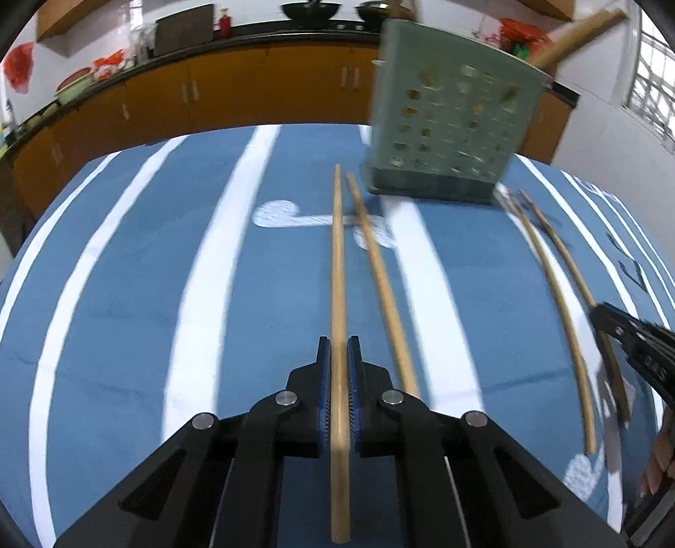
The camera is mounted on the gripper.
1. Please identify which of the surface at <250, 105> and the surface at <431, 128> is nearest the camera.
The surface at <431, 128>.
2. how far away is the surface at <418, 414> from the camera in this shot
6.5 cm.
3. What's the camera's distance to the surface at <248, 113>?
108.7 cm.
